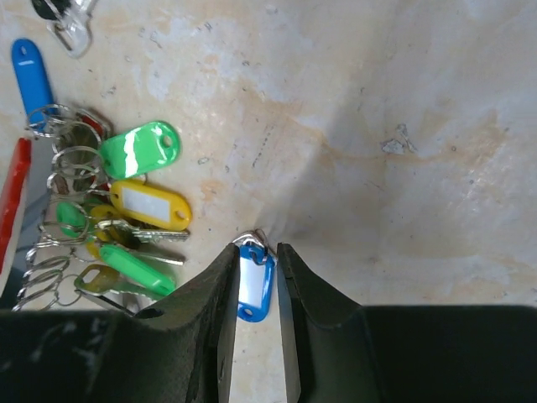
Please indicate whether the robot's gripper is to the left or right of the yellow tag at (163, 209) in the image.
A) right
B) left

A

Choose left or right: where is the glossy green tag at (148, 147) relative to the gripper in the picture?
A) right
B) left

B

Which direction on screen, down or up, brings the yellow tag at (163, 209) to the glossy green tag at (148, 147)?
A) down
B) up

B

